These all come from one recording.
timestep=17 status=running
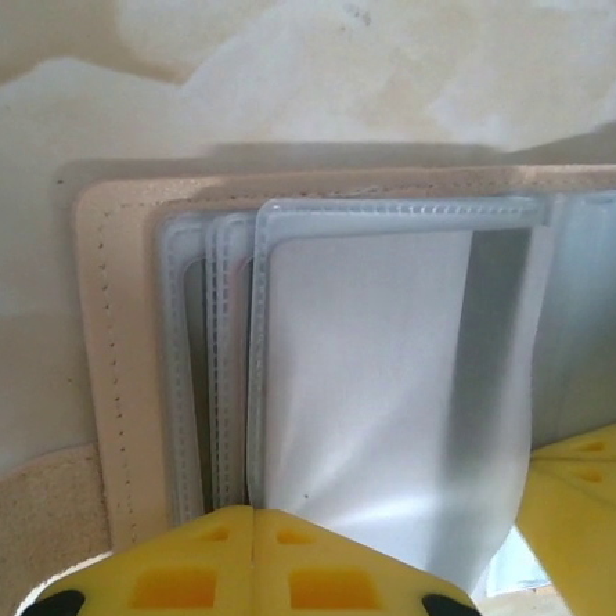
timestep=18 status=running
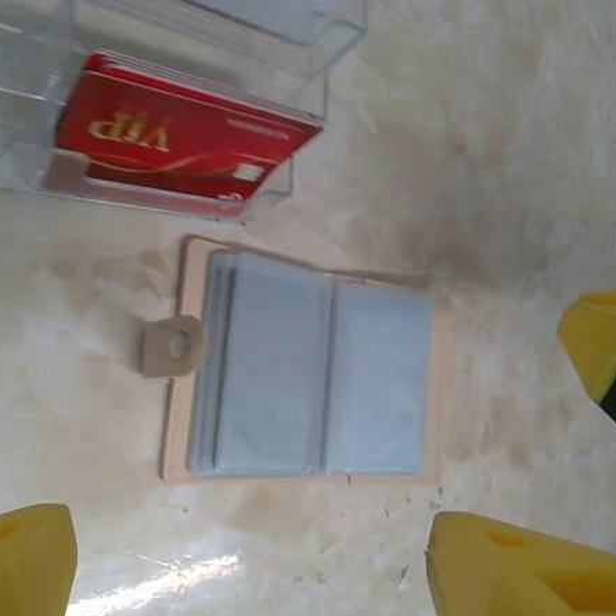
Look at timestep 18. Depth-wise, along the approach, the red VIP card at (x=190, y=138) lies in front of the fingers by 5.4in.
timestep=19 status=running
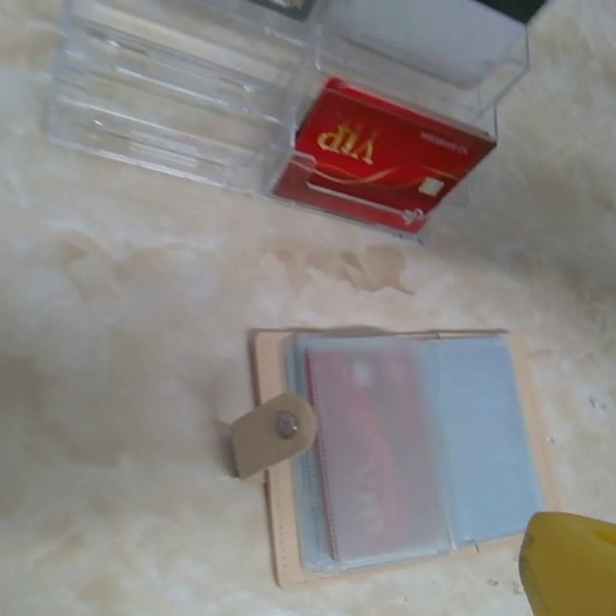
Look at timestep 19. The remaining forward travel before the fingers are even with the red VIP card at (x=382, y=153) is 7.5in.
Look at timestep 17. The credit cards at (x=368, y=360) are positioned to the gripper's right.
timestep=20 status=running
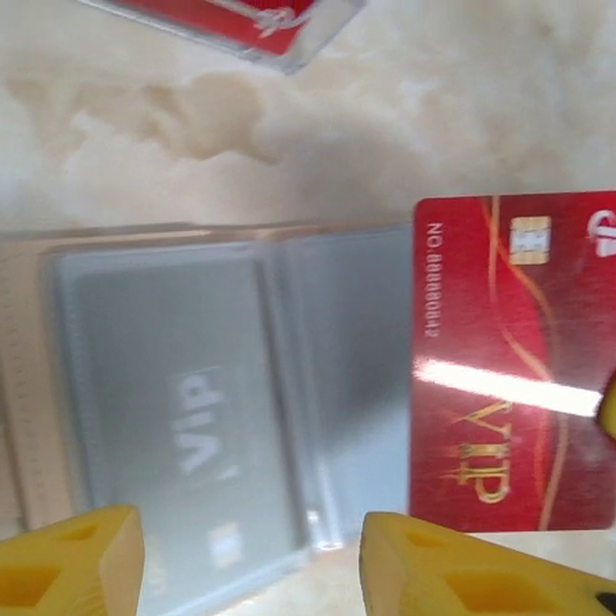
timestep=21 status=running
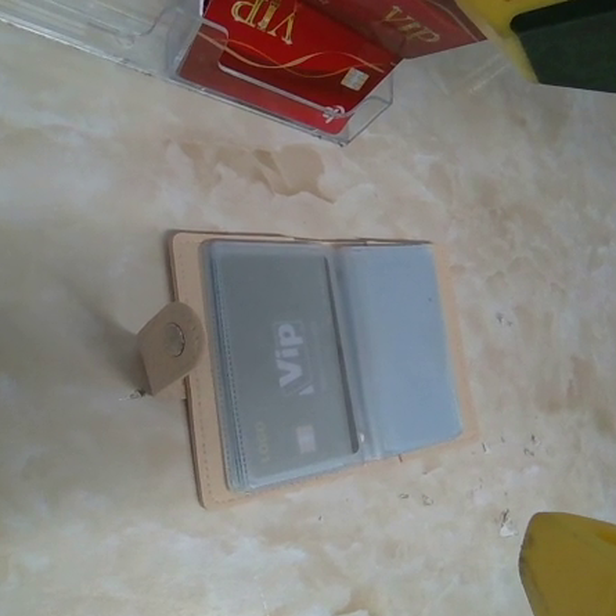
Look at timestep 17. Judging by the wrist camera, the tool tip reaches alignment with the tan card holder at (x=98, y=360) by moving up.
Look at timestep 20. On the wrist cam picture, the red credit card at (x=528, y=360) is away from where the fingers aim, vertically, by 0.4in up.
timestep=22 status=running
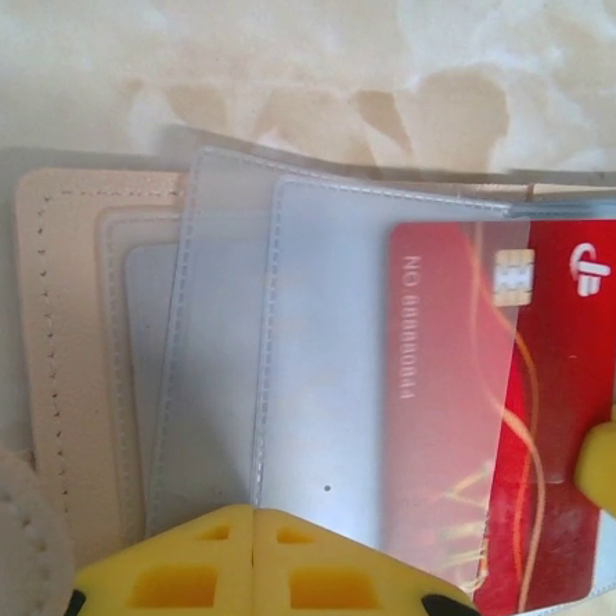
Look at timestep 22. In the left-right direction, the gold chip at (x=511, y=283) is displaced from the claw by 2.0in right.
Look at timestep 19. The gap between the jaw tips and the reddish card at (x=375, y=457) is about 6.0in.
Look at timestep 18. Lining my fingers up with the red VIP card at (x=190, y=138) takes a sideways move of 0.9in left.
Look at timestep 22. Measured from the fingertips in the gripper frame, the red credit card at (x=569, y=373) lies 2.6in right, 0.6in up and 1.2in forward.
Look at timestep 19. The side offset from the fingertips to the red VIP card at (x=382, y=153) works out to 2.3in right.
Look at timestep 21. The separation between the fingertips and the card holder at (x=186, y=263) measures 5.2in.
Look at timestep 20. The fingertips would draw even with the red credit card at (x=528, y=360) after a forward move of 1.8in.
